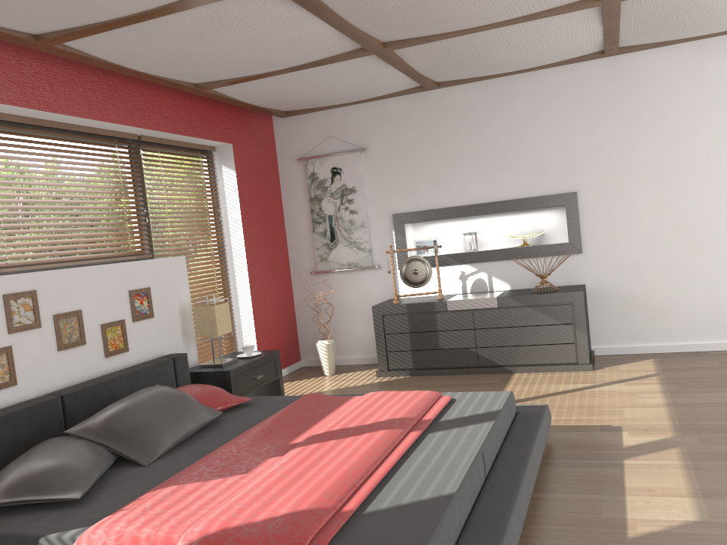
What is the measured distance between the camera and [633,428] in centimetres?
360

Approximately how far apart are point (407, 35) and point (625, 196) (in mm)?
2415

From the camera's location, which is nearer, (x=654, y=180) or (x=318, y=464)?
(x=318, y=464)

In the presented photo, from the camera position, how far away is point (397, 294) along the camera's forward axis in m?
5.69

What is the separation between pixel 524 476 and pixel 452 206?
3526mm

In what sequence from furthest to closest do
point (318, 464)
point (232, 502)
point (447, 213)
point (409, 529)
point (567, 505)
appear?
point (447, 213)
point (567, 505)
point (318, 464)
point (232, 502)
point (409, 529)

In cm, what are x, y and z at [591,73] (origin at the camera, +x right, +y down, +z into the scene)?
(184, -160, 537)

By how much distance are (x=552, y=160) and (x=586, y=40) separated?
1176mm

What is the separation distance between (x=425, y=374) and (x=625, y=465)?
8.15 feet

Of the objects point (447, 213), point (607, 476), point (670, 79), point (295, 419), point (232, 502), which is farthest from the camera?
point (447, 213)

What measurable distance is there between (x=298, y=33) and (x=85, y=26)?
109cm

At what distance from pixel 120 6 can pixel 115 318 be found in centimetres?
184

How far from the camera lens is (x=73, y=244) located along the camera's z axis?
4.22 metres

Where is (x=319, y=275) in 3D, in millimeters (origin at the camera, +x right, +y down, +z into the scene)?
(-416, 29, 6361)

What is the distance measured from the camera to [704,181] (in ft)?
16.9

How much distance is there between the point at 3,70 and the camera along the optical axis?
11.6 feet

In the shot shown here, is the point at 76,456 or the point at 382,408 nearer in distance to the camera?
the point at 76,456

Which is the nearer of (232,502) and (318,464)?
(232,502)

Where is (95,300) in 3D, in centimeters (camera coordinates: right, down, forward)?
(-157, 17, 389)

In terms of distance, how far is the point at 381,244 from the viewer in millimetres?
6117

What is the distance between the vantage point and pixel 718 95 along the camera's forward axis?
5.07 metres

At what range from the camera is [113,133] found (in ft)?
14.9

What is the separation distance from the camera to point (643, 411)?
12.7ft
